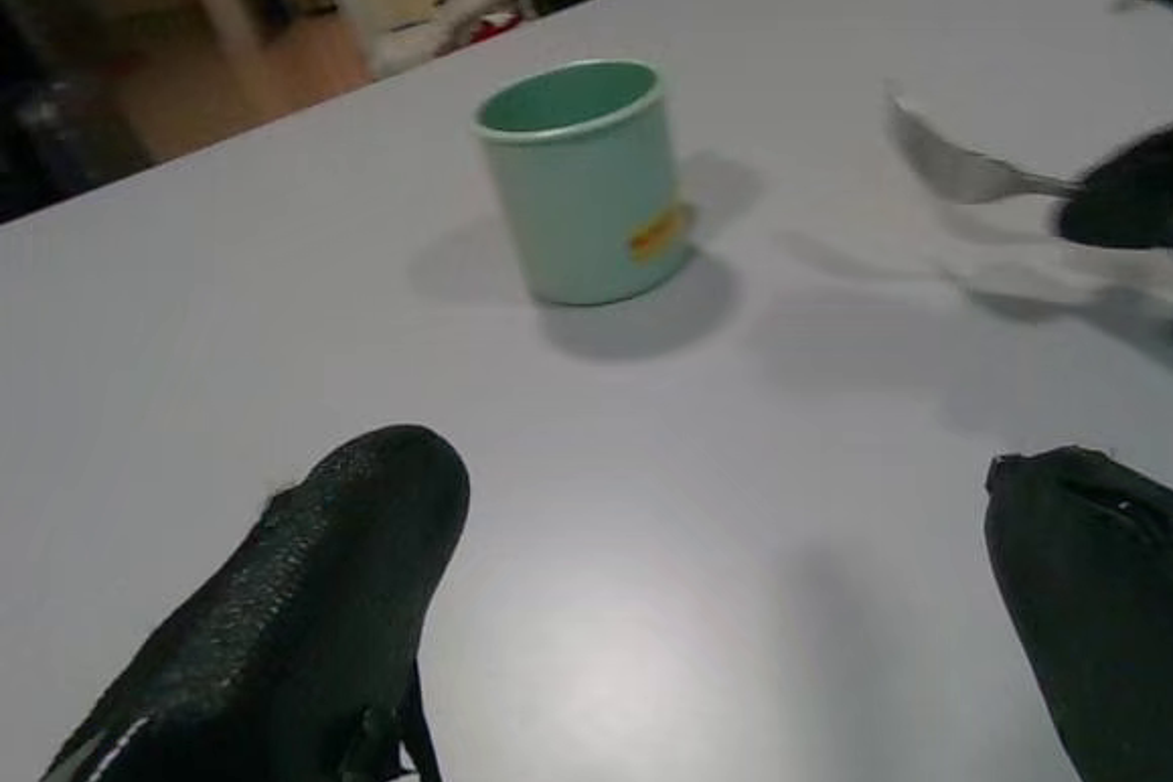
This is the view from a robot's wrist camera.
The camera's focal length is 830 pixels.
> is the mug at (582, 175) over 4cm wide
Yes.
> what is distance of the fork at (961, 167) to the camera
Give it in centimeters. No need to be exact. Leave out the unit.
31
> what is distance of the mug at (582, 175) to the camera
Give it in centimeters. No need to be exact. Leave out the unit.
31
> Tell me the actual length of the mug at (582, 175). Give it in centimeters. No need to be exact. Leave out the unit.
11
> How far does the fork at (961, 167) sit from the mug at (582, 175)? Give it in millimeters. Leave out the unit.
142
